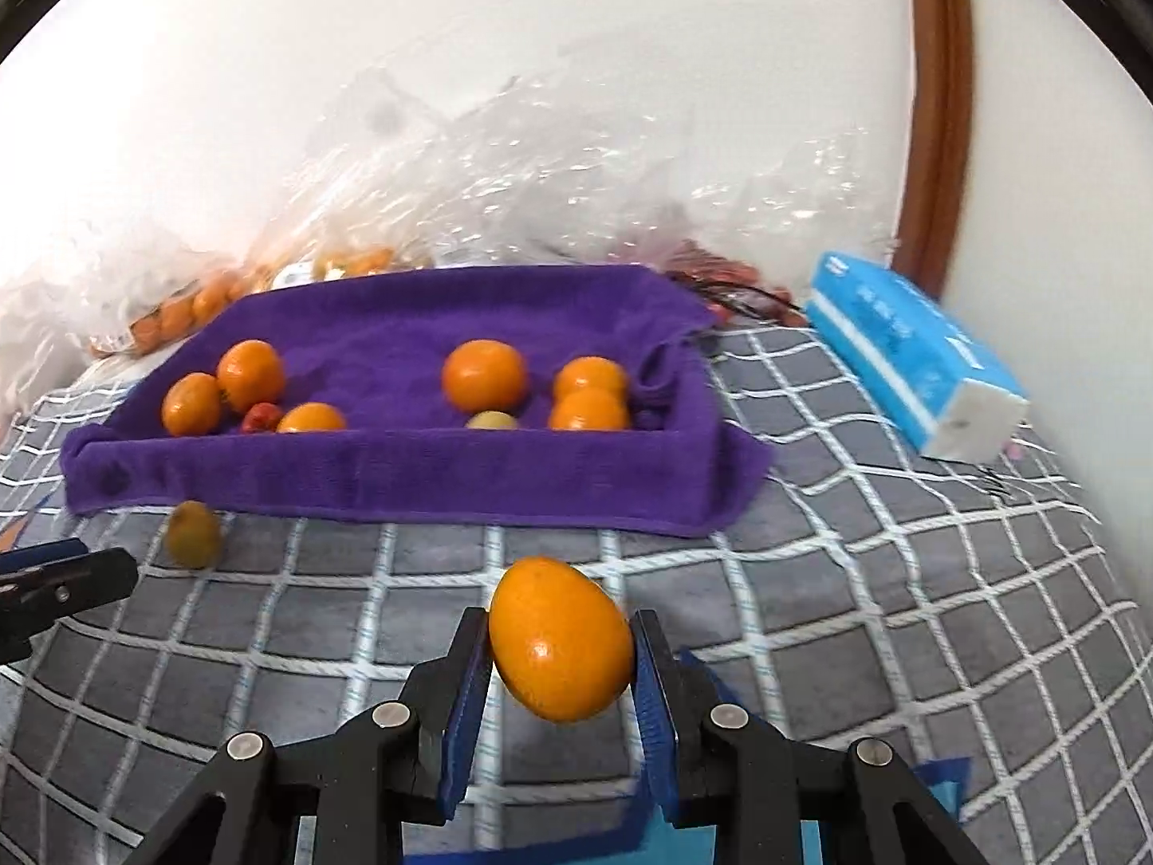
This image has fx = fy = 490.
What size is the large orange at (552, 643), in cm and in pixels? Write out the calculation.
True span ≈ 3.0 cm
Endpoints: (508, 687), (604, 592)
Span in the image = √((604 − 508)² + (687 − 592)²) = 135 px
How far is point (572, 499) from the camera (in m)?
0.177
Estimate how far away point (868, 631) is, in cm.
13.7
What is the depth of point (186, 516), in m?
0.161
